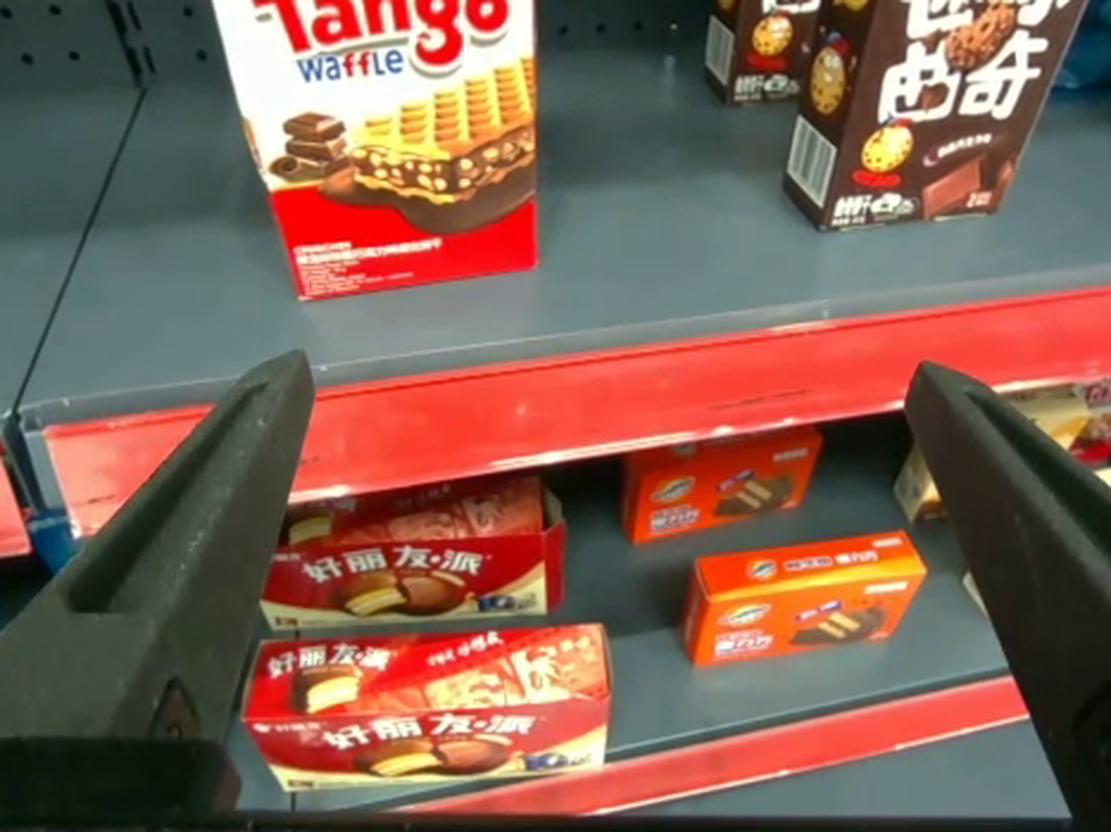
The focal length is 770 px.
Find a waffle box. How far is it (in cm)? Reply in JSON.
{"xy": [381, 60], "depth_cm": 26.8}
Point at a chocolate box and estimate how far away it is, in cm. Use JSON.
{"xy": [936, 48], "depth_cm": 28.9}
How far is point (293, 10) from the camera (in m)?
0.251
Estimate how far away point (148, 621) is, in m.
0.074
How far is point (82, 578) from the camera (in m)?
0.078
